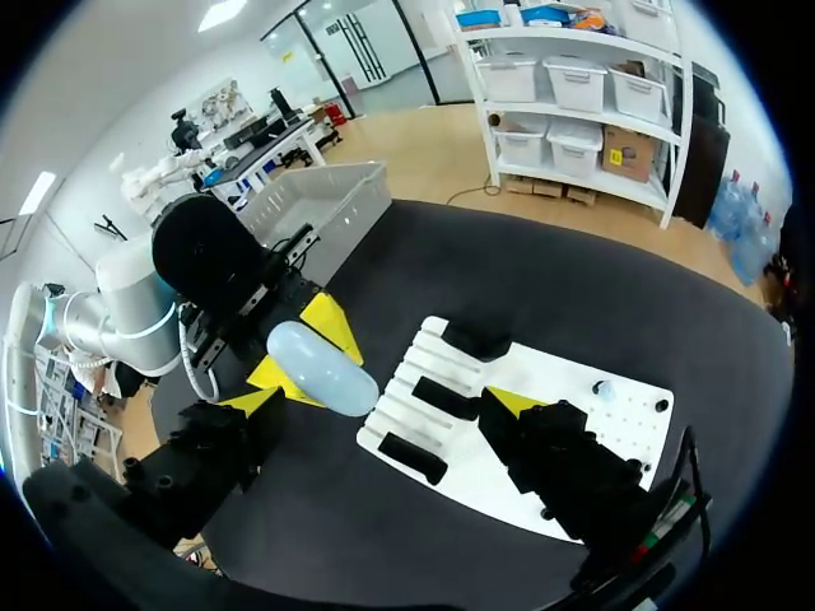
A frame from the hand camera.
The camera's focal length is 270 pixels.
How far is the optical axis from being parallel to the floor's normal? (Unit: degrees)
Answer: 38 degrees
